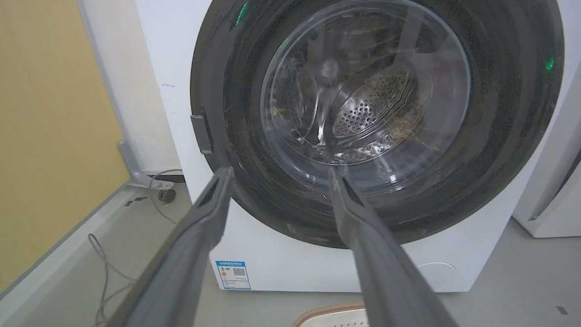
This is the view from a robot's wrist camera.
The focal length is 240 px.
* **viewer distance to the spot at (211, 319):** 57.8 centimetres
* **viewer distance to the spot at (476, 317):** 54.2 centimetres
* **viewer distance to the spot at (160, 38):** 32.3 centimetres
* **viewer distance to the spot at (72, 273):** 71.6 centimetres
